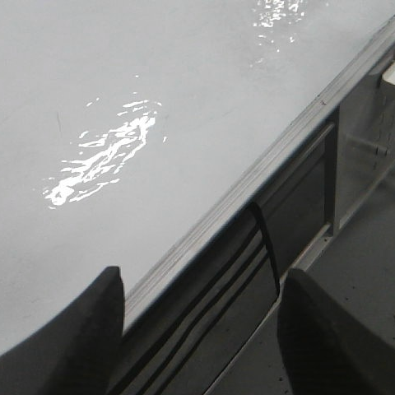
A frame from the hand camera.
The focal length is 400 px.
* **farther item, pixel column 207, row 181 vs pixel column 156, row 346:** Pixel column 156, row 346
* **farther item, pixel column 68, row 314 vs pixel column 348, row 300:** Pixel column 348, row 300
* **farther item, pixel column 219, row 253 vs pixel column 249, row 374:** Pixel column 249, row 374
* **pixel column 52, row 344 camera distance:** 0.074 metres
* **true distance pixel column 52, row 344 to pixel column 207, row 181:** 0.262 metres
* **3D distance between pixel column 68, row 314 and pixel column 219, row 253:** 0.369 metres
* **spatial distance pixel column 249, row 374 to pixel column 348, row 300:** 0.325 metres
